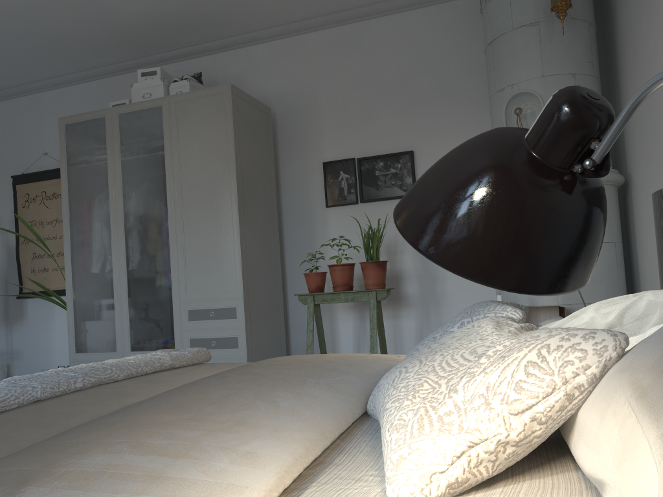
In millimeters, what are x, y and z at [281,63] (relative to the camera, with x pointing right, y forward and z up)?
(-384, 4447, 1519)

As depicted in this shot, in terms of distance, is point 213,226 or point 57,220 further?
point 57,220

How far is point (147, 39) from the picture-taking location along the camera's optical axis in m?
4.45

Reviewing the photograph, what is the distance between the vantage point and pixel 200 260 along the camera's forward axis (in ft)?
12.5

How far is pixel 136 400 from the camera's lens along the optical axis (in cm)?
147

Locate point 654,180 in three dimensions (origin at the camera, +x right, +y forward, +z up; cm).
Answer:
(147, 260, 35)

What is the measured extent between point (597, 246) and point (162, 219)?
6432mm

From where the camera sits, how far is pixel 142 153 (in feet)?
21.0

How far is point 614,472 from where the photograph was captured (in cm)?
59

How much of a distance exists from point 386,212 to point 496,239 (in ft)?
12.5

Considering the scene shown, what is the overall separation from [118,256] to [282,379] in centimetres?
306

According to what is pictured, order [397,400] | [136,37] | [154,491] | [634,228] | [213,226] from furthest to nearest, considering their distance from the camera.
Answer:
[136,37] → [213,226] → [634,228] → [397,400] → [154,491]

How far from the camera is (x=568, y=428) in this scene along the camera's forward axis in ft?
2.72

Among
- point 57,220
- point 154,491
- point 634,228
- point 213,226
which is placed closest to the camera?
point 154,491

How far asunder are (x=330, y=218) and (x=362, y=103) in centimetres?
88

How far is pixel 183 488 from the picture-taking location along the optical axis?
770mm

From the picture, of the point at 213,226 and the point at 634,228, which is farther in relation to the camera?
the point at 213,226

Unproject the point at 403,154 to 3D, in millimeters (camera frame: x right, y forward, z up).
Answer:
(511, 4097, 743)

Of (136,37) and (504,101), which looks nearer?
(504,101)

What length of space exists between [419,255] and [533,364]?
131 inches

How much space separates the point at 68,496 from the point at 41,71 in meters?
5.06

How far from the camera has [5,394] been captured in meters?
1.42

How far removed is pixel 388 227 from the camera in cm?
414
